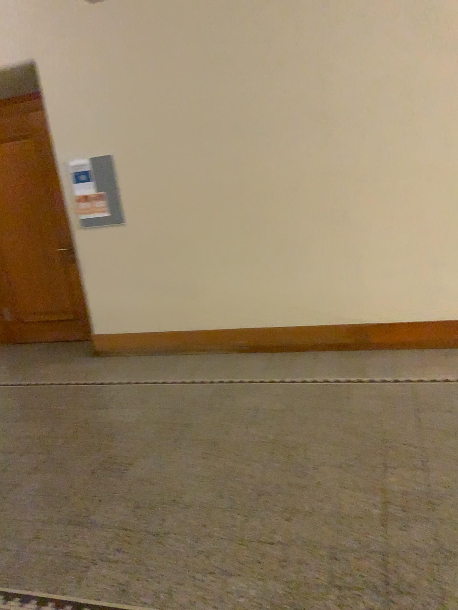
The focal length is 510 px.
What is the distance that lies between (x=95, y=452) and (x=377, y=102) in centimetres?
309

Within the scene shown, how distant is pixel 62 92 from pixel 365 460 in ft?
12.6

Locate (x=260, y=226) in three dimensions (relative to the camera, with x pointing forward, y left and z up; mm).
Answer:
(4191, -265, 596)

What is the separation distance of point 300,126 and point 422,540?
2940 mm

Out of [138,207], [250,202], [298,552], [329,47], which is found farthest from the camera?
[138,207]

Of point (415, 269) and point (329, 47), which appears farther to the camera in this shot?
point (415, 269)

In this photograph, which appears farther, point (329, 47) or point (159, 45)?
point (159, 45)

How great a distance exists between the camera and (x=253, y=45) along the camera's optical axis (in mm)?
3824

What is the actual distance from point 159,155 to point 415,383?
2.70 m

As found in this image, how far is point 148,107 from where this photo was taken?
4188 millimetres

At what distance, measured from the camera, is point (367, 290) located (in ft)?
13.3

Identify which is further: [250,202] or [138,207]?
[138,207]

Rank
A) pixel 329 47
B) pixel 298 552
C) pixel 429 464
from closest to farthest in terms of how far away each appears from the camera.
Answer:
pixel 298 552 → pixel 429 464 → pixel 329 47

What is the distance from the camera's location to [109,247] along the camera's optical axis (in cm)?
465

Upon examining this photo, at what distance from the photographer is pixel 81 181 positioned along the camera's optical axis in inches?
178

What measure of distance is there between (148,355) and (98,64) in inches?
100

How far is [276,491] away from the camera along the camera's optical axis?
8.25 feet

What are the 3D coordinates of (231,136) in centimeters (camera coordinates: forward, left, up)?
(405, -3, 130)

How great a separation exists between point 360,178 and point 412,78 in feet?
2.49

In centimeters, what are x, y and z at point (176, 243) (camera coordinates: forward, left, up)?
(445, 45, 49)

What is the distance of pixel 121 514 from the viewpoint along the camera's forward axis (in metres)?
2.49

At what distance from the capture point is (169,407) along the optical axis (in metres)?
3.60

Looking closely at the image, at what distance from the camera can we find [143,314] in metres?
4.74
